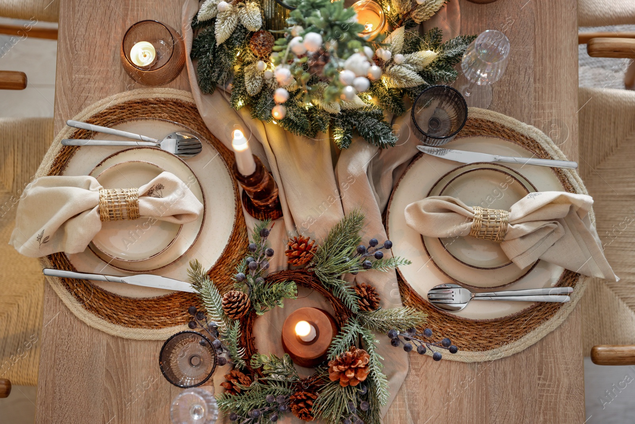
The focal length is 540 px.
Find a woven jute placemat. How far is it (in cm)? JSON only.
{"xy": [530, 318], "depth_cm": 76.6}
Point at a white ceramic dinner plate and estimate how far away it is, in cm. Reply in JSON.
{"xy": [414, 242], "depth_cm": 78.5}
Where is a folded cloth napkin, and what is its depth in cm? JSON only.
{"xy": [523, 229], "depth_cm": 73.6}
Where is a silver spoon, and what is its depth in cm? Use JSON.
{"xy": [465, 296], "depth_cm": 76.3}
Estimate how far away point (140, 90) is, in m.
0.812
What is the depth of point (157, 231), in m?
0.784
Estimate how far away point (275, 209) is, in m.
0.798
